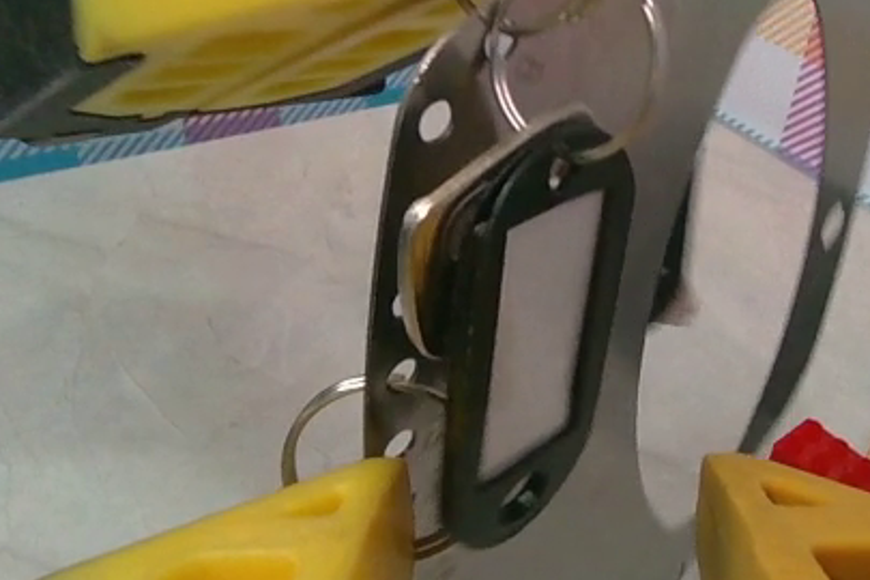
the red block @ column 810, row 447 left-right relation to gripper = right
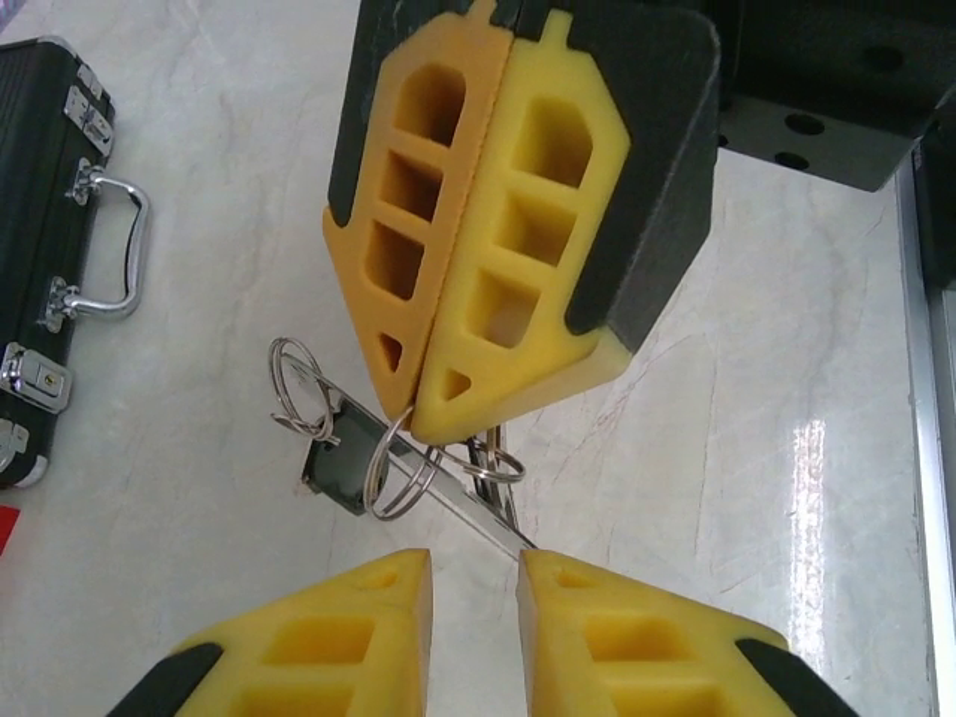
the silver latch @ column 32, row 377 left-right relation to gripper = left
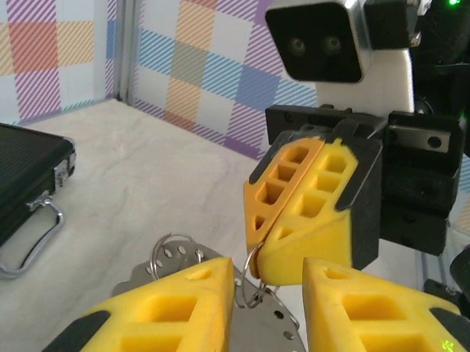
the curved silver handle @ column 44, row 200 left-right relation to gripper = left
